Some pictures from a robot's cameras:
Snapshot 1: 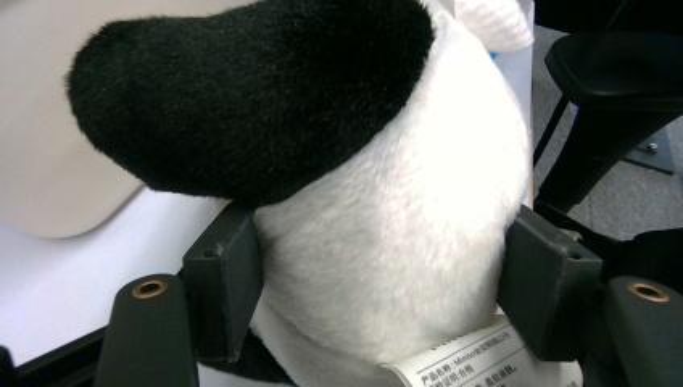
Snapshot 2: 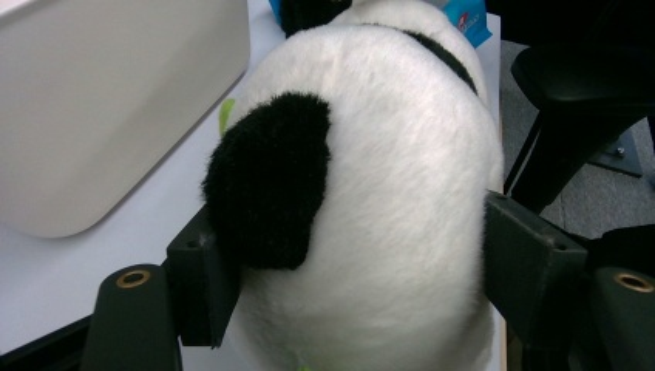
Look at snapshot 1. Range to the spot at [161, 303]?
Its depth is about 6.2 cm.

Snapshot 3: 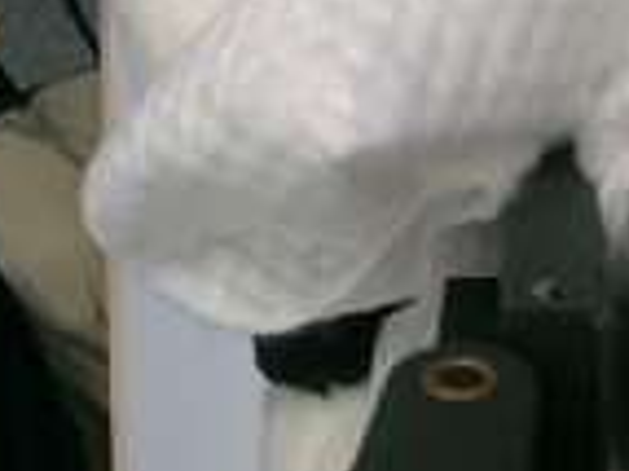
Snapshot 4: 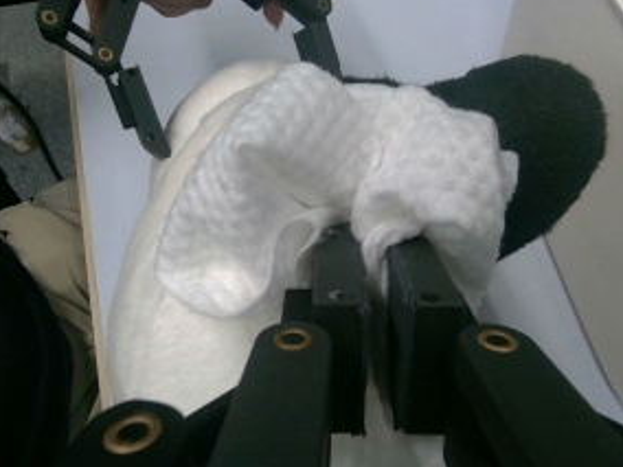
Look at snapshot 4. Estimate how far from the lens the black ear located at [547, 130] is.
Roughly 12.4 cm from the viewpoint.

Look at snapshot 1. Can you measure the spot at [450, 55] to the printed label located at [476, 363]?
My estimate is 7.1 cm.

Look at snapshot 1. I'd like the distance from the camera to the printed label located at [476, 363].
It's roughly 8.0 cm from the lens.

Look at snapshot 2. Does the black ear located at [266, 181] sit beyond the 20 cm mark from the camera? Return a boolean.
False

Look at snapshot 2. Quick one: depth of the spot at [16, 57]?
Maybe 14.4 cm.

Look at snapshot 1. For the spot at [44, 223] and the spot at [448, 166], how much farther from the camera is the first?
That's about 12.0 cm.

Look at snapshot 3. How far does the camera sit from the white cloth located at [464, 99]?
Its depth is about 9.0 cm.

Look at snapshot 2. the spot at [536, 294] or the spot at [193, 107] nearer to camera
The spot at [536, 294] is closer to the camera.

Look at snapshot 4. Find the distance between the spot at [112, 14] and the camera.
It's about 19.5 cm away.

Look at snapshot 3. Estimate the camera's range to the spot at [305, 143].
Roughly 9.8 cm.

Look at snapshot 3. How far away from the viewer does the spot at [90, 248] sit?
It's roughly 41.4 cm from the lens.

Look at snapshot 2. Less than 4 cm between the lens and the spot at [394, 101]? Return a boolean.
False

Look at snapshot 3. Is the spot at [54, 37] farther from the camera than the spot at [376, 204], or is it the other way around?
I'd go with the spot at [54, 37].

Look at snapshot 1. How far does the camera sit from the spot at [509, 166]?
The camera is 8.3 cm from the spot at [509, 166].

